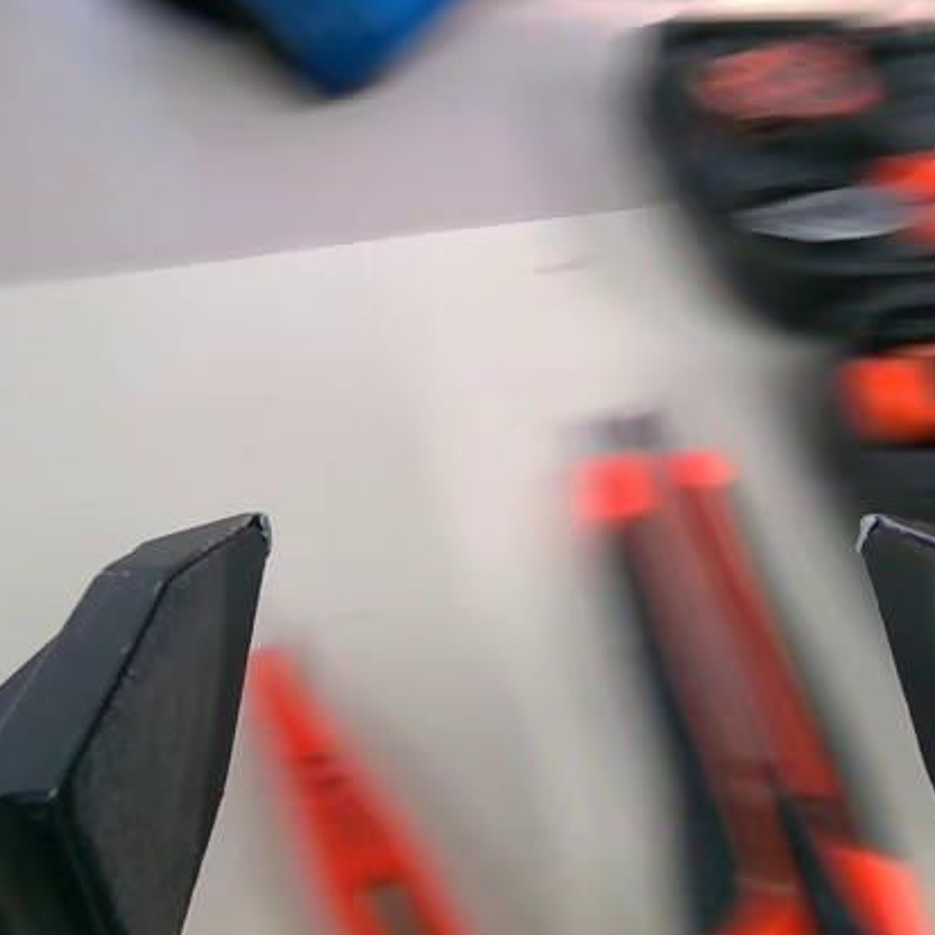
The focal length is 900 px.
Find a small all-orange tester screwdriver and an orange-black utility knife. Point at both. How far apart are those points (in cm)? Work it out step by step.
Small all-orange tester screwdriver: at (342, 838), depth ≈ 14.4 cm
Orange-black utility knife: at (723, 723), depth ≈ 16.4 cm
Gap in the image plane ≈ 6.8 cm
Depth gap = 16.4 − 14.4 = 2.0 cm
Distance = √(gap in the image plane² + depth gap²) = √(6.8² + 2.0²) = 7.1 cm
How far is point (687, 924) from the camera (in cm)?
14.4
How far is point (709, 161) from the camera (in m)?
0.27
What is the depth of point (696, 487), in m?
0.20
